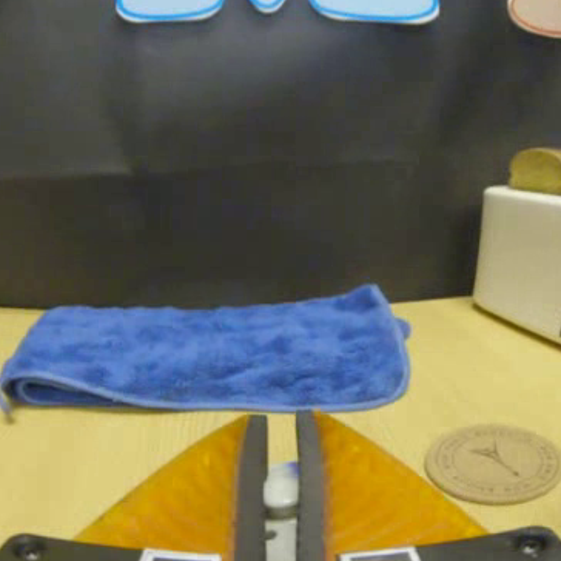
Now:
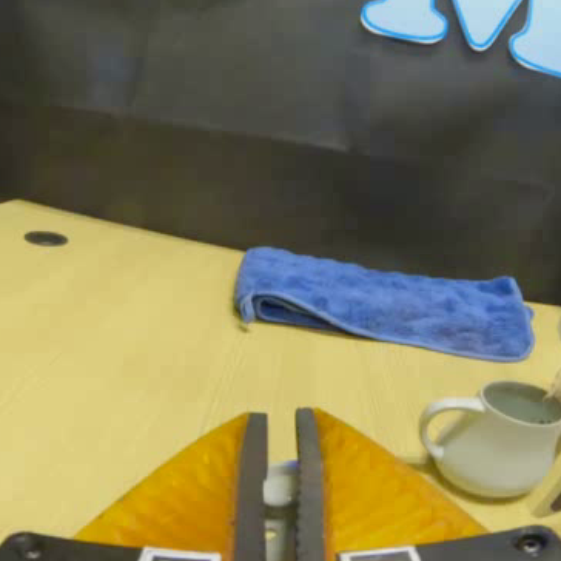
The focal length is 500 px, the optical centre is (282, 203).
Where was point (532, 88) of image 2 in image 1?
[353, 42]
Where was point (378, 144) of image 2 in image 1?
[166, 153]
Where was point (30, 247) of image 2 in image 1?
out of view
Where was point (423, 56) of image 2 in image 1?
[200, 34]
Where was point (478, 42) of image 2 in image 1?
[267, 2]
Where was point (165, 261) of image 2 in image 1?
out of view
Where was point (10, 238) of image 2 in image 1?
out of view
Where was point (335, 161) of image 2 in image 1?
[120, 185]
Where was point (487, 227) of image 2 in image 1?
[335, 225]
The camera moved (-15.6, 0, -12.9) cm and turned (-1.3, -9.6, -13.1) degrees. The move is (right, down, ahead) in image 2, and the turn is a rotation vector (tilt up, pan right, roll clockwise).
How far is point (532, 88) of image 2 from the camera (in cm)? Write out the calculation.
Same point in image 1: (353, 42)
Lens distortion: too large to triangulate
Estimated depth ≈ 67.9 cm
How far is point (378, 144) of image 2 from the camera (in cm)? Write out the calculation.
Same point in image 1: (166, 153)
Lens distortion: too large to triangulate
Estimated depth ≈ 69.8 cm
